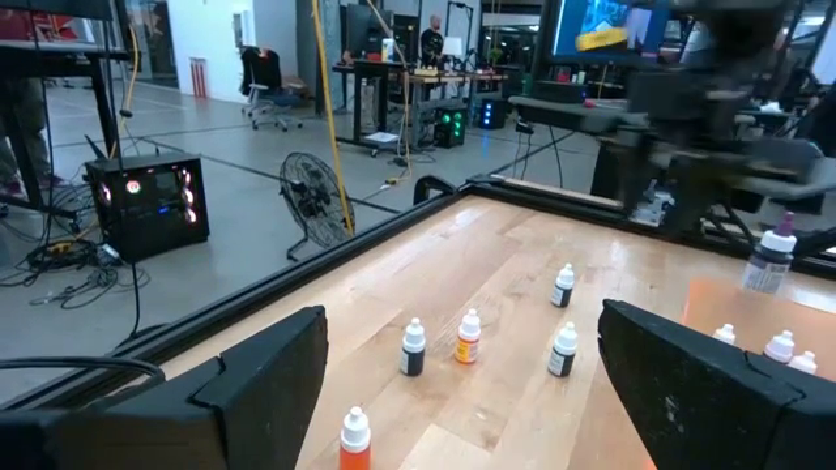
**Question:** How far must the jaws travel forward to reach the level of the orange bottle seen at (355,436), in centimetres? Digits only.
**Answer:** 10

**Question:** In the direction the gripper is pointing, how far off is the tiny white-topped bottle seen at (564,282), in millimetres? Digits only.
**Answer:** 320

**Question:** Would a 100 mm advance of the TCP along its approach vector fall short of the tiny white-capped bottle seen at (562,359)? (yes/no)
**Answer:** Yes.

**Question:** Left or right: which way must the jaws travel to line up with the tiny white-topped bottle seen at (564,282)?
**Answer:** right

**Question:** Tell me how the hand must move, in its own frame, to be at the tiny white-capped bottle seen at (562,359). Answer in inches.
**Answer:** right by 4; down by 6; forward by 8

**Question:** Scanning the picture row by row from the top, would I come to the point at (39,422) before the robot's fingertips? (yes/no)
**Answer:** No.

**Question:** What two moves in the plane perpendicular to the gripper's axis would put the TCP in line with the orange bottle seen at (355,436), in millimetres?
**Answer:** left by 50; down by 142

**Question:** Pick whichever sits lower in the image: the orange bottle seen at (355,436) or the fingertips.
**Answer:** The orange bottle seen at (355,436).

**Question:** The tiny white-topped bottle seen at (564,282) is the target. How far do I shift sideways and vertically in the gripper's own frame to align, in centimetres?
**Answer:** right by 14; down by 15

